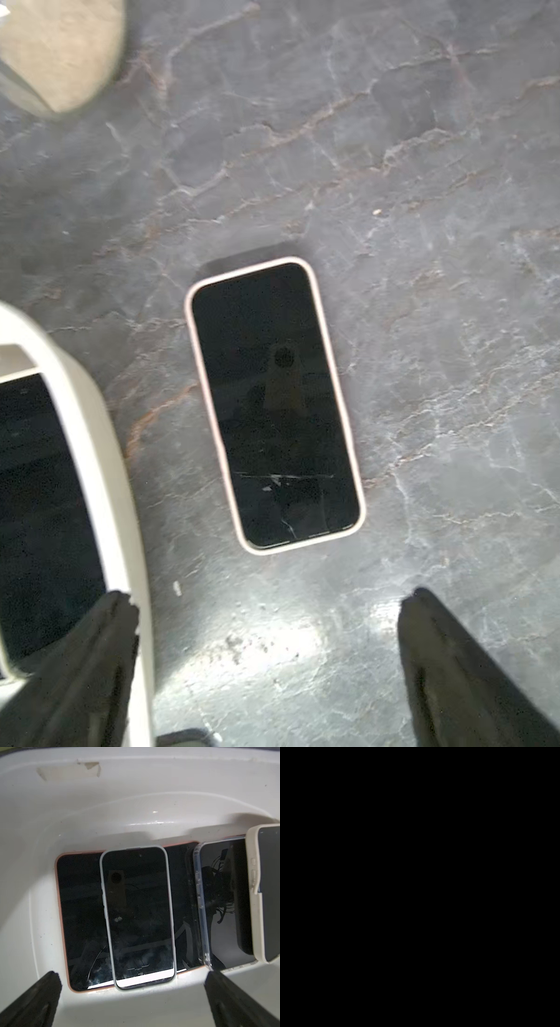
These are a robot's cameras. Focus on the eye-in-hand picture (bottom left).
**Please tell me the depth of the white-cased phone located at (137, 916) as seen from the camera.
[A] 170mm
[B] 75mm
[C] 113mm**
A

**If you stretched a string from the white-cased phone located at (137, 916) straight to the orange-cased phone located at (79, 916), how long would it be?
[A] 63mm
[B] 93mm**
A

**Could you tell me whether the white-cased phone located at (137, 916) would fit into a gap 34mm wide?
[A] Yes
[B] No**
B

**Tell me the actual length of the white-cased phone located at (137, 916).
[A] 79mm
[B] 144mm**
B

